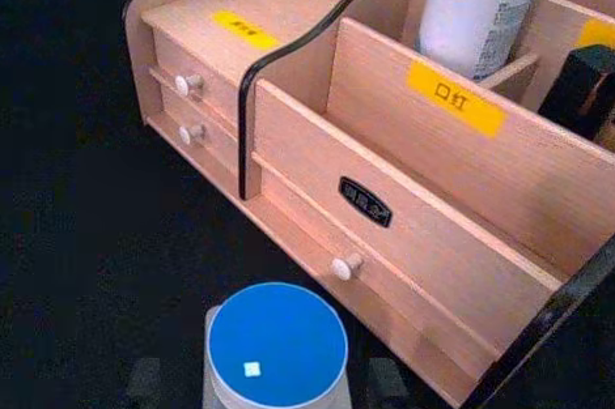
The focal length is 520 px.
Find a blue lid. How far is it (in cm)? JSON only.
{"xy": [276, 339], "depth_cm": 19.8}
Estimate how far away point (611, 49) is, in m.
0.211
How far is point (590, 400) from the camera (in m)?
0.236
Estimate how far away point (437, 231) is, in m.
0.200
